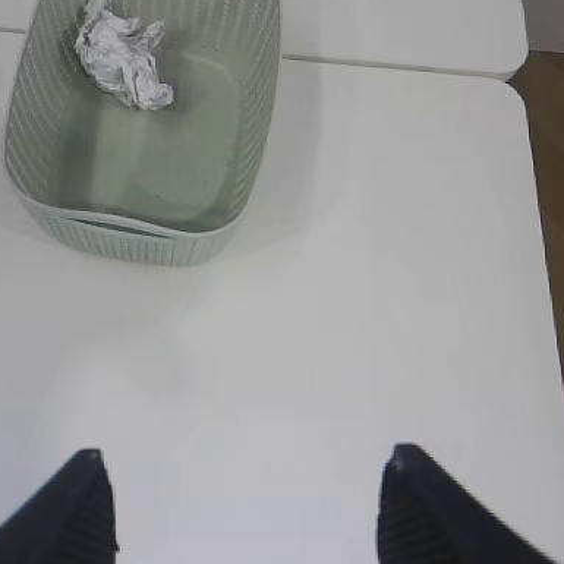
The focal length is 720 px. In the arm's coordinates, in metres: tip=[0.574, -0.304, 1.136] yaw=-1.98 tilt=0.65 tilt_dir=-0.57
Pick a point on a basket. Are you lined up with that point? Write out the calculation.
Basket: pixel (125, 183)
Where the gripper would land if lowered straight down: (167, 472)
Offset right in the picture ~ -0.033 m
Offset up in the picture ~ 0.204 m
Picture right, in the arm's axes = (cos(yaw), sin(yaw)) = (cos(-1.98), sin(-1.98)) = (-0.398, -0.917)
Picture up, in the arm's axes = (-sin(yaw), cos(yaw)) = (0.917, -0.398)
Move = offset right * picture right + offset up * picture up = -0.033 * (-0.398, -0.917) + 0.204 * (0.917, -0.398) = (0.200, -0.051) m
Target = tip + move = (0.574, -0.304) + (0.200, -0.051) = (0.774, -0.355) m
Length of the move = sqrt(0.200**2 + (-0.051)**2) = 0.206 m
Lined up (within 0.02 m)? 0.206 >= 0.02, so no
